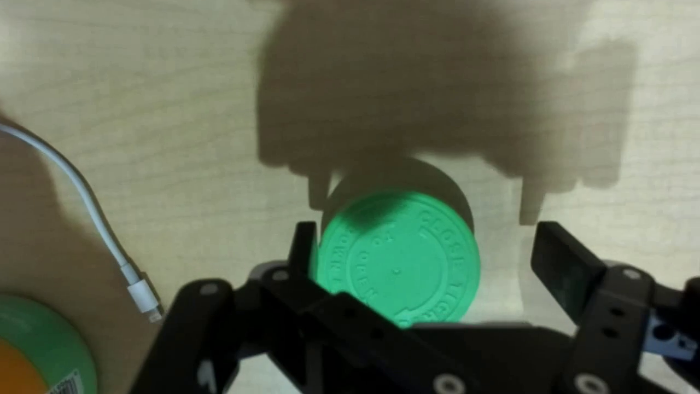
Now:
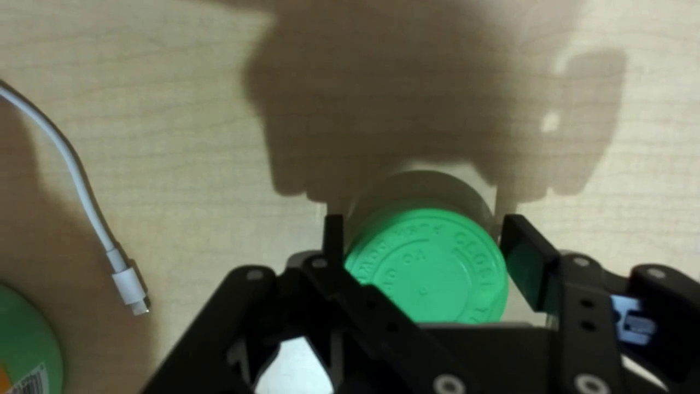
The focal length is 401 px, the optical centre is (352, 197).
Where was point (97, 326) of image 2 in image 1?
[121, 334]
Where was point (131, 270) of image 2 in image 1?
[143, 282]
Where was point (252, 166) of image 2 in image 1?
[239, 177]
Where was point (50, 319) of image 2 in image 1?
[81, 330]
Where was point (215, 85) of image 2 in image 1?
[197, 107]
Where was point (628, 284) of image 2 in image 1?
on the gripper
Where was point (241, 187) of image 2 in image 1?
[231, 197]
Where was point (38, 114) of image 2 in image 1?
[51, 150]
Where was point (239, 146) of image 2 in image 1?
[225, 160]
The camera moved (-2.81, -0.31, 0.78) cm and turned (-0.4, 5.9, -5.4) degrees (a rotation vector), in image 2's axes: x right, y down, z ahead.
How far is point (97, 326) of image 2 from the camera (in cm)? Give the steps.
In image 1: (121, 334)
Lens distortion: small
Without the rotation = (121, 334) rotated by (0.4, -5.9, 5.4) degrees = (50, 315)
Shift in x = 50 - 97 = -47 px
Pixels from centre = 50 - 352 = -302 px
Depth = (focal length * move right - pixels from centre * move ahead) / shift = (401 * (-2.81) - (-302) * 0.78) / (-47) = (-1126.81 - (-235.56)) / (-47) = -891.25 / (-47) = 19.0 cm
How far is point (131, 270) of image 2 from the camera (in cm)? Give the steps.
In image 1: (143, 282)
Lens distortion: small
Without the rotation = (143, 282) rotated by (0.4, -5.9, 5.4) degrees = (80, 261)
Shift in x = 80 - 131 = -51 px
Pixels from centre = 80 - 352 = -272 px
Depth = (focal length * move right - pixels from centre * move ahead) / shift = (401 * (-2.81) - (-272) * 0.78) / (-51) = (-1126.81 - (-212.16)) / (-51) = -914.65 / (-51) = 17.9 cm
